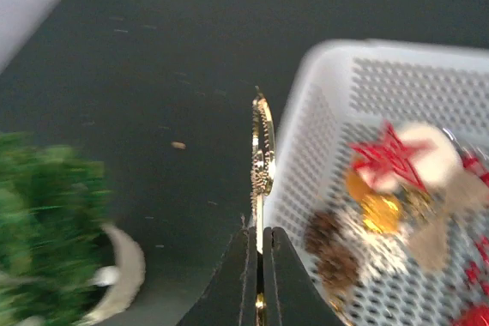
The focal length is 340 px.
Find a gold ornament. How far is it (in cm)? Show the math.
Pixel: (382, 208)
Edge pixels: (363, 213), (401, 213)
Span in pixels = 401 - 363 = 38 px
Physical span: about 3.9 cm
Distance from the camera = focal length * physical span / span in pixels = 340 * 3.9 / 38 = 34.9 cm
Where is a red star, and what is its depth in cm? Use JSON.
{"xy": [389, 156], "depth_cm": 38.0}
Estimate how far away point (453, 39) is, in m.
0.462
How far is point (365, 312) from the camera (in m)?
0.338
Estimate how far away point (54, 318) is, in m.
0.239
